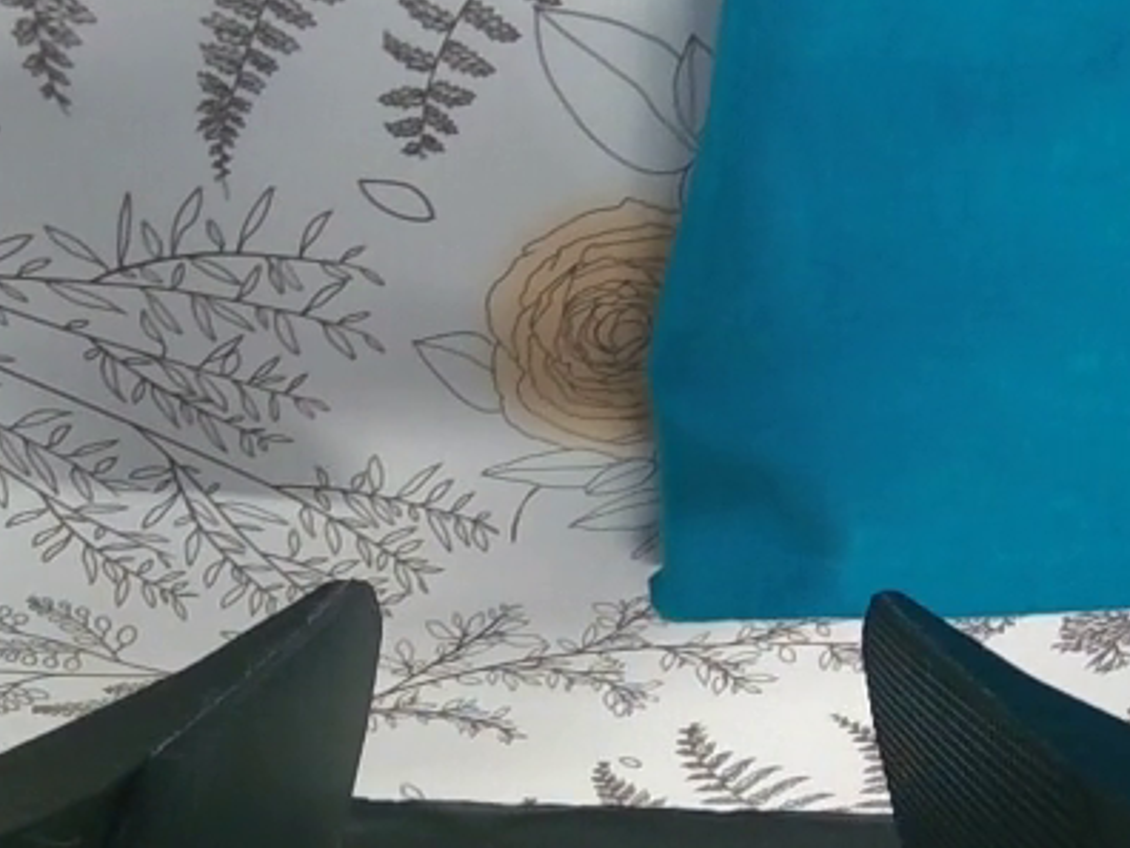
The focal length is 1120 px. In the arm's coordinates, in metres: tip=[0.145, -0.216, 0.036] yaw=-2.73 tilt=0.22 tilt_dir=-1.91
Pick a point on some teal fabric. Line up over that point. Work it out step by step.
Teal fabric: at (1114, 266)
Going straight down, the gripper lands at: (585, 489)
Error right in the picture: about 0.070 m
Error up in the picture: about 0.037 m
Picture right, in the arm's axes = (cos(yaw), sin(yaw)) = (cos(-2.73), sin(-2.73)) = (-0.916, -0.400)
Picture up, in the arm's axes = (-sin(yaw), cos(yaw)) = (0.400, -0.916)
Move = error right * picture right + error up * picture up = 0.070 * (-0.916, -0.400) + 0.037 * (0.400, -0.916) = (-0.049, -0.062) m
Goal = tip + move = (0.145, -0.216) + (-0.049, -0.062) = (0.096, -0.278) m
Length of the move = sqrt((-0.049)^2 + (-0.062)^2) = 0.079 m
Lined up before moving (within 0.02 m)? 0.079 >= 0.02, so no
